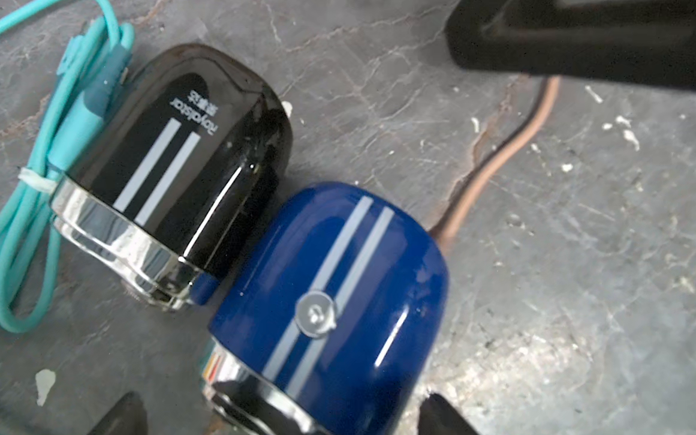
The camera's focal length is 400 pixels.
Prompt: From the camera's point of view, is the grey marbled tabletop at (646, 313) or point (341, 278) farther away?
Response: the grey marbled tabletop at (646, 313)

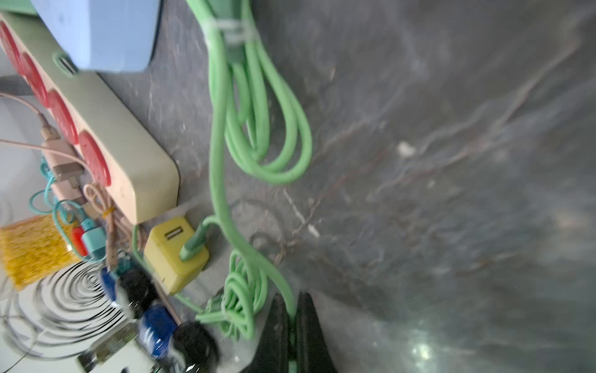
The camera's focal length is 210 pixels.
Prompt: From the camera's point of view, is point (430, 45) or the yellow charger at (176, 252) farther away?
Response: the yellow charger at (176, 252)

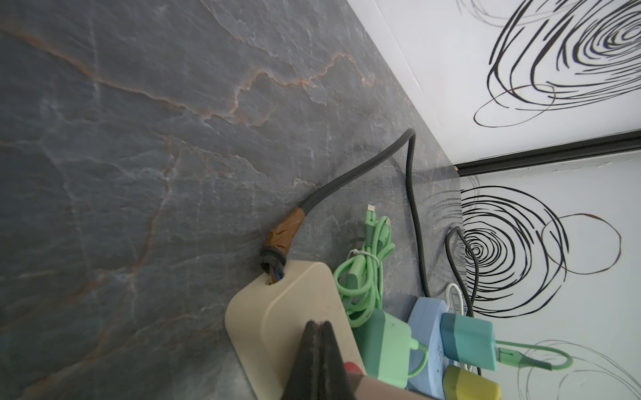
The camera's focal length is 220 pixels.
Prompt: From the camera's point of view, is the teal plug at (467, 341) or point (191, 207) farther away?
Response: the teal plug at (467, 341)

